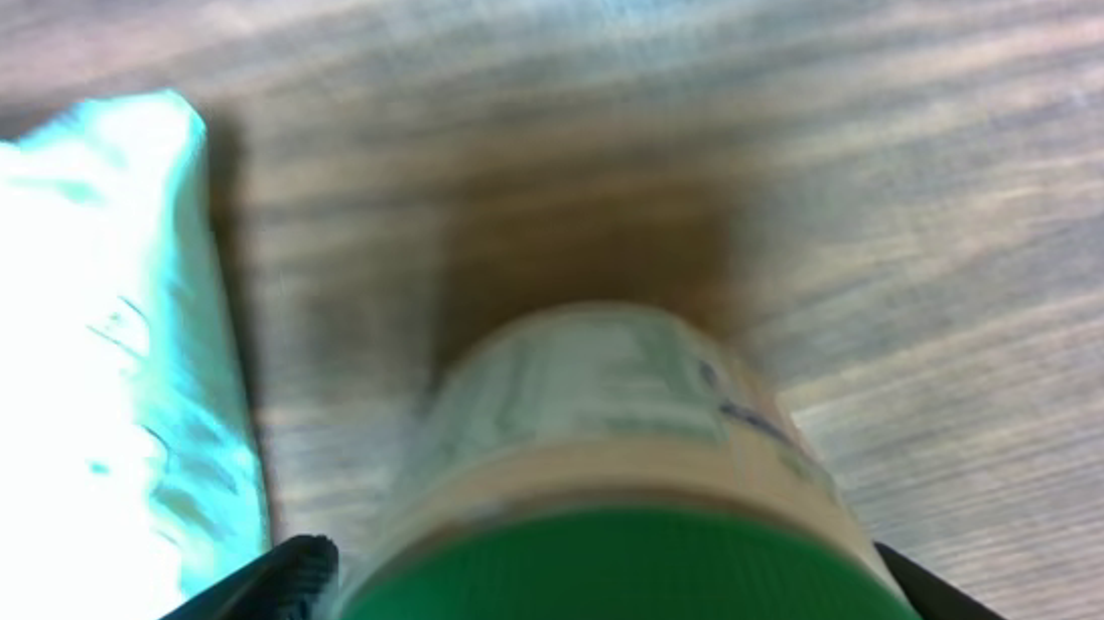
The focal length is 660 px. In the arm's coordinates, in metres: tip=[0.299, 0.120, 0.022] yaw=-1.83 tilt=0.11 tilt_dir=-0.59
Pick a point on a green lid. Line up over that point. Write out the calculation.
Green lid: pixel (607, 604)
Where the gripper would land: (589, 469)
Gap right in the image ≈ -0.001 m
Gap up in the image ≈ 0.027 m (as if seen from straight overhead; perspective puts the point's pixel below the landing spot)
Image right, in the arm's axes = (cos(yaw), sin(yaw)) = (cos(-1.83), sin(-1.83)) = (-0.256, -0.967)
Image up, in the arm's axes = (-sin(yaw), cos(yaw)) = (0.967, -0.256)
Move = gap right × image right + gap up × image up = -0.001 × (-0.256, -0.967) + 0.027 × (0.967, -0.256) = (0.026, -0.006) m
Target = tip + move = (0.299, 0.120) + (0.026, -0.006) = (0.325, 0.114) m
Distance to move = √(0.026² + (-0.006)²) = 0.027 m
Lined up before moving (within 0.02 m)? 0.027 ≥ 0.02, so no
